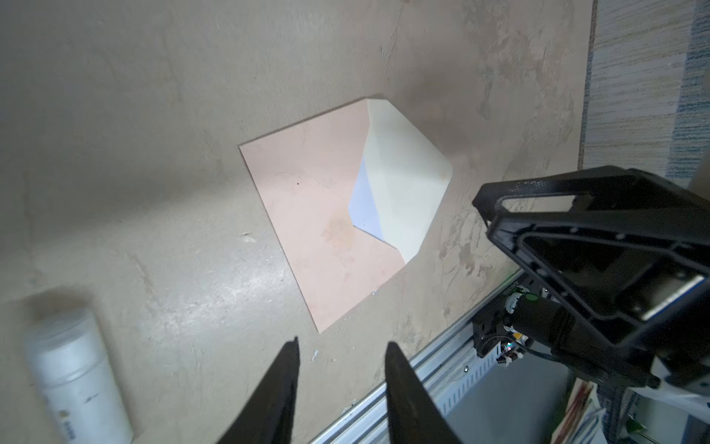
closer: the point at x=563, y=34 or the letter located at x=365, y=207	the letter located at x=365, y=207
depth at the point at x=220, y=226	16.9 centimeters
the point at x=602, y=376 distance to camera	28.4 centimeters
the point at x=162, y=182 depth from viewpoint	14.9 centimeters
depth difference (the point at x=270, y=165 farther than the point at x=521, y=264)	4.7 centimeters
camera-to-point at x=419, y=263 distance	28.2 centimeters
